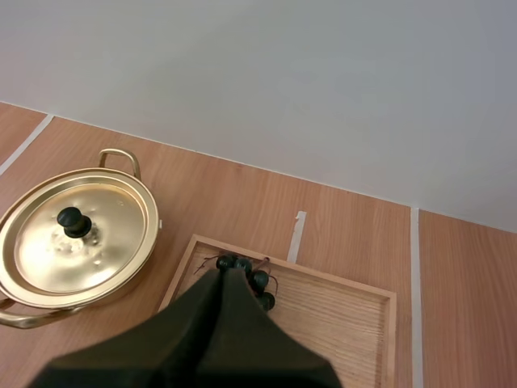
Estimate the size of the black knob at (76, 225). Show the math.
True size ≈ 3.3 cm
Endpoints: (61, 210), (85, 234)
Size in the image = √((85 - 61)² + (234 - 210)²) = 34 px
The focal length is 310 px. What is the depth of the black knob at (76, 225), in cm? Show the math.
Distance = focal length × true size / size in the image = 310 × 3.3 / 34 = 30.1 cm
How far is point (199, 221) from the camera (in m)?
0.438
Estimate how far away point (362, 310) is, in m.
0.375
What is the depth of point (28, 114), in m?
0.530
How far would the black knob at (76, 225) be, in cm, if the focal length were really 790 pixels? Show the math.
Distance = focal length × true size / size in the image = 790 × 3.3 / 34 = 76.7 cm
